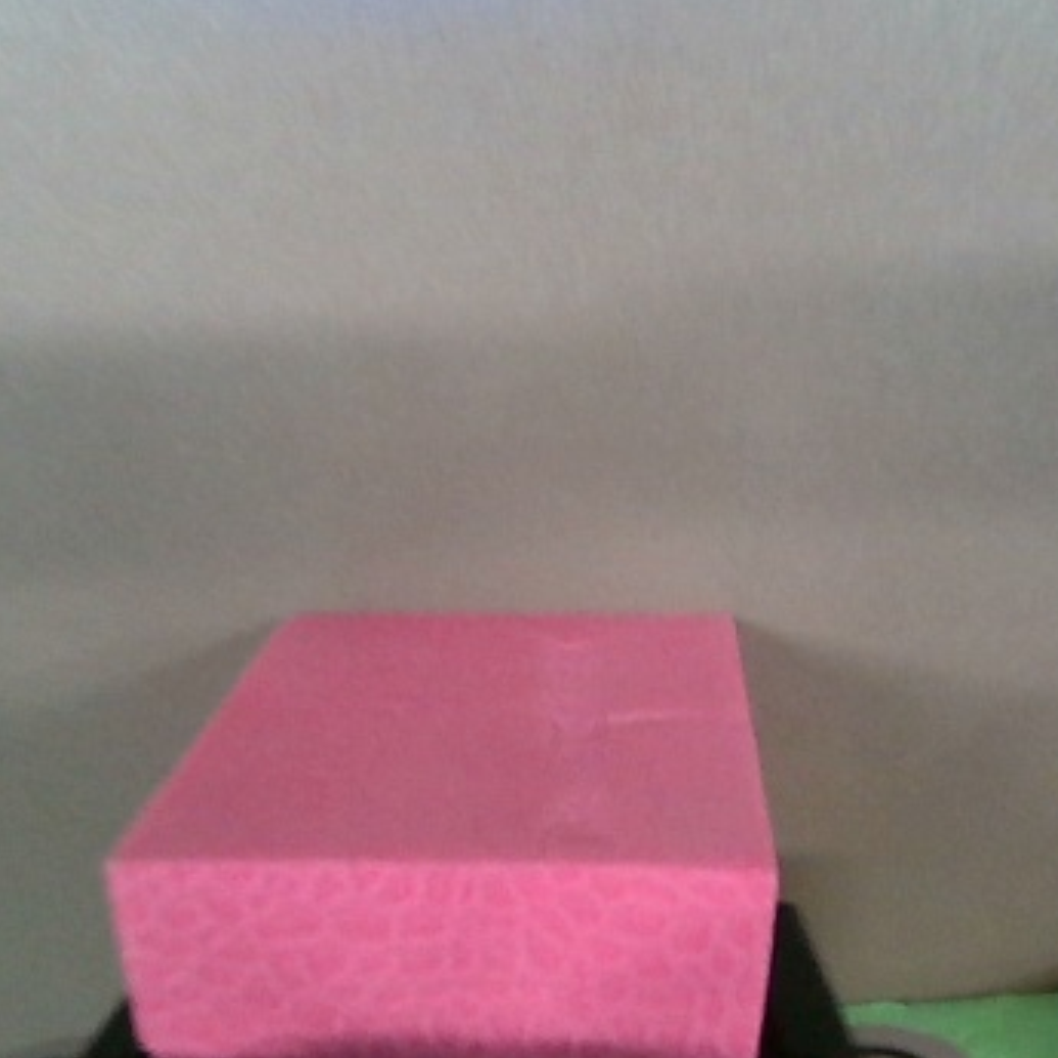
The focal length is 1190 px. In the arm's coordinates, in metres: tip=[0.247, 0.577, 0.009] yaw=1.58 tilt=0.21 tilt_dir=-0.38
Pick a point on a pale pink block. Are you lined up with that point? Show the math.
Pale pink block: at (446, 893)
Going straight down, the gripper lands at: (505, 890)
Error right in the picture ≈ 0.004 m
Error up in the picture ≈ 0.046 m
Picture right, in the arm's axes = (cos(yaw), sin(yaw)) = (cos(1.58), sin(1.58)) = (-0.009, 1.000)
Picture up, in the arm's axes = (-sin(yaw), cos(yaw)) = (-1.000, -0.009)
Move = error right × picture right + error up × picture up = 0.004 × (-0.009, 1.000) + 0.046 × (-1.000, -0.009) = (-0.046, 0.004) m
Target = tip + move = (0.247, 0.577) + (-0.046, 0.004) = (0.201, 0.581) m
Length of the move = √((-0.046)² + 0.004²) = 0.046 m
Lined up (within 0.02 m)? 0.046 ≥ 0.02, so no
